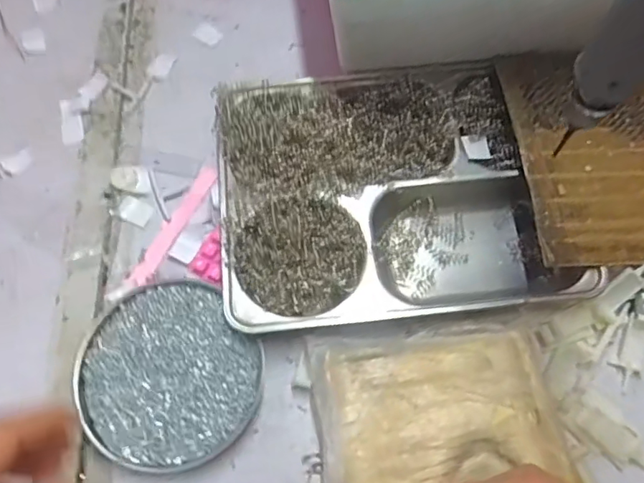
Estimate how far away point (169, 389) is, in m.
0.391
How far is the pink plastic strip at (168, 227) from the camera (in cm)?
45.9
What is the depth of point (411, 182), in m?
0.404
